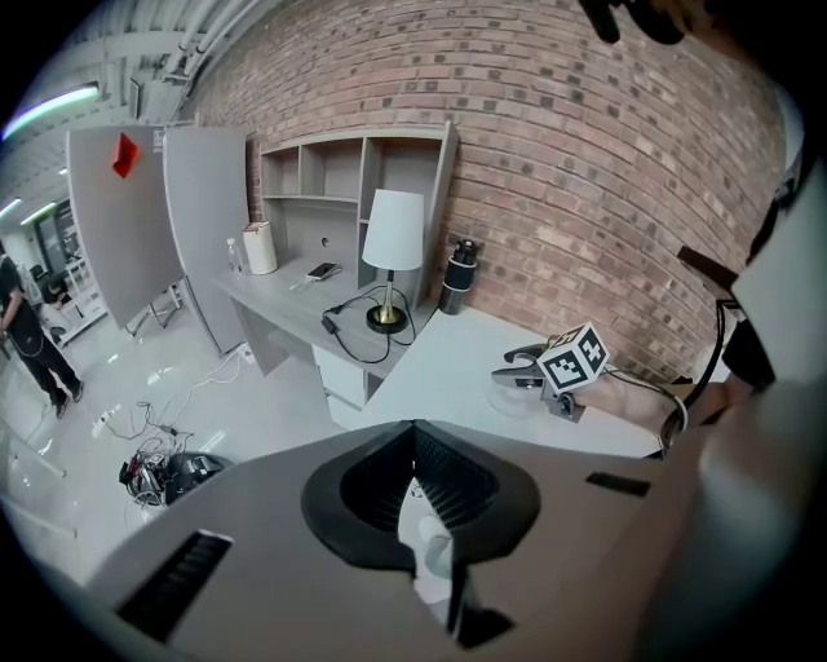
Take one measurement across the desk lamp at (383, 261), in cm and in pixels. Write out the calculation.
Actual size ≈ 14.4 cm
Edge pixels: (361, 258), (419, 266)
Size in the image = sqrt((419 - 361)^2 + (266 - 258)^2) = 59 px
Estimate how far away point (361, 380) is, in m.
0.586
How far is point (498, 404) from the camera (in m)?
0.422
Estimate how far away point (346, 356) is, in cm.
49.3
